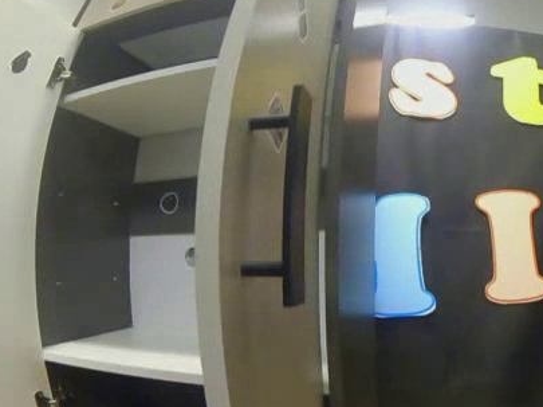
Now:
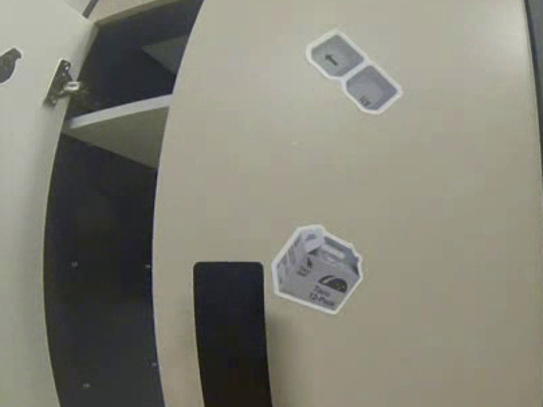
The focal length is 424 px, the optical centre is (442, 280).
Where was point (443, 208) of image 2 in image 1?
hidden
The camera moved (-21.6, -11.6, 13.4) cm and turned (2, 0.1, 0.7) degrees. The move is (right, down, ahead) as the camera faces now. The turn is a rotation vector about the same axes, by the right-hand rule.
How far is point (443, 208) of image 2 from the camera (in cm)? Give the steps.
Match in image 1: hidden, so can't triangulate
Depth by eye ≈ 29.1 cm
